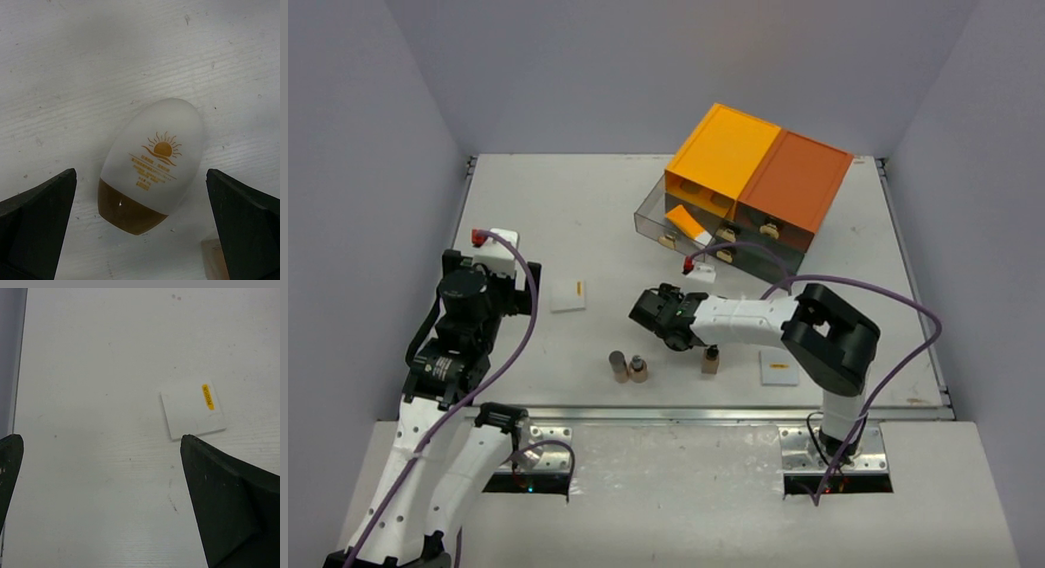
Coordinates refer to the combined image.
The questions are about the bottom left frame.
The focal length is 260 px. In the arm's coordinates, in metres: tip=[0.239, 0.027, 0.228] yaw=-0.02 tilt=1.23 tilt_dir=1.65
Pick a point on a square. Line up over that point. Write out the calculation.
Square: at (193, 407)
Going straight down, the gripper lands at: (154, 475)
Error right in the picture ≈ 0.061 m
Error up in the picture ≈ 0.089 m
Picture right, in the arm's axes = (cos(yaw), sin(yaw)) = (cos(-0.02), sin(-0.02)) = (1.000, -0.020)
Picture up, in the arm's axes = (-sin(yaw), cos(yaw)) = (0.020, 1.000)
Move = error right × picture right + error up × picture up = 0.061 × (1.000, -0.020) + 0.089 × (0.020, 1.000) = (0.063, 0.088) m
Target = tip + move = (0.239, 0.027) + (0.063, 0.088) = (0.302, 0.115) m
Length of the move = √(0.063² + 0.088²) = 0.108 m
Lined up before the move (within 0.02 m)? 0.108 ≥ 0.02, so no
